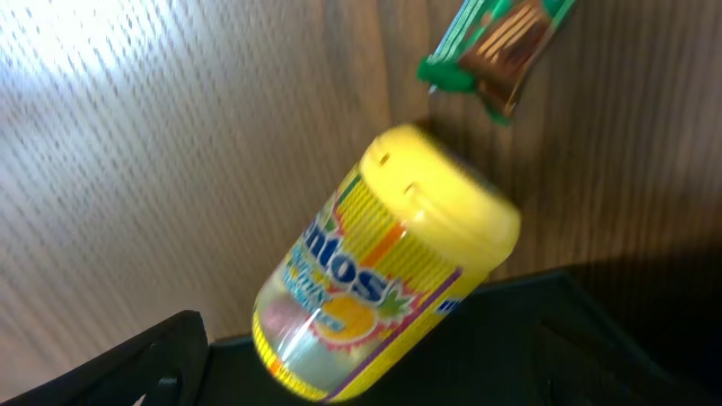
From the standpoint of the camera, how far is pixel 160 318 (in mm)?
178

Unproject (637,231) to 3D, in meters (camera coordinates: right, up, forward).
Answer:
(0.129, -0.013, 0.171)

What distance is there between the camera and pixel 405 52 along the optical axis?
0.130 metres

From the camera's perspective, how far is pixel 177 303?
174 millimetres

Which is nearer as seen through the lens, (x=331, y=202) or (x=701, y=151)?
(x=331, y=202)

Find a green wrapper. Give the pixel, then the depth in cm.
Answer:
(495, 45), 11.3 cm

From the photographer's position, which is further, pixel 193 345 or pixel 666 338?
pixel 666 338

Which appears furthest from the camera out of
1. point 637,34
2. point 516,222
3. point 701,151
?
point 701,151

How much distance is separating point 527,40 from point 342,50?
0.060 metres

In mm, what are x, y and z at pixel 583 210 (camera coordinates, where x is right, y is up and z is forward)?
(99, -3, 164)

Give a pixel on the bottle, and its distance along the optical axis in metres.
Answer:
[384,259], 0.104 metres

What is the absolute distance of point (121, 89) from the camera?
5.12 inches

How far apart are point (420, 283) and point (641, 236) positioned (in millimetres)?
134

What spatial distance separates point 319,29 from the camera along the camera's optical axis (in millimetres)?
125

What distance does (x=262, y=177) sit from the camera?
14.8 cm

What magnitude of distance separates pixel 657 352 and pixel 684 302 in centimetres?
3.6

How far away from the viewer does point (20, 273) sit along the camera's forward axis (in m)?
0.162

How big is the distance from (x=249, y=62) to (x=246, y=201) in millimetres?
55

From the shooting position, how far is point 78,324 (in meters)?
0.177
